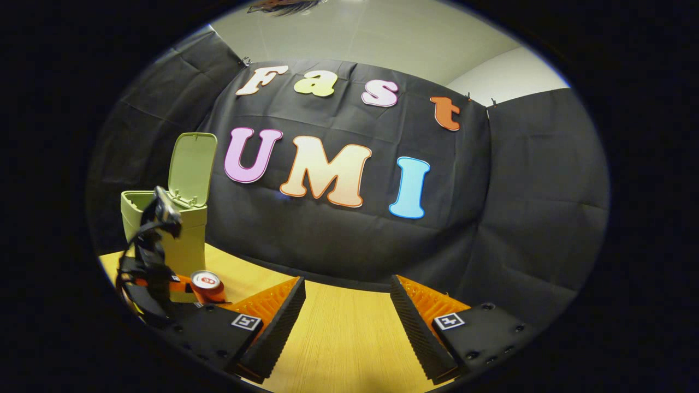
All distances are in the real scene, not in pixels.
Operator: What's the straight distance from the point at x=250, y=320 over to the point at x=395, y=257?
Robot: 812 mm.
Operator: How far is the point at x=250, y=320 from where the picture was taken?
Robot: 64 mm.
Operator: need distance the point at x=421, y=97 to the point at x=199, y=149
Robot: 1074 mm.
Operator: So how far away from us is the point at x=199, y=149 in this picture?
Robot: 306 mm.
Operator: How far apart, point to point, are the point at x=320, y=110 and the point at x=335, y=325?
Robot: 989 mm.
Operator: Nearer to camera: the point at x=421, y=97, or the point at x=335, y=325?
Robot: The point at x=335, y=325.
Operator: depth from camera for the point at x=494, y=205
Robot: 737 mm.
Operator: how far away is the point at x=320, y=110 from the camera in this shot
Robot: 744 mm.
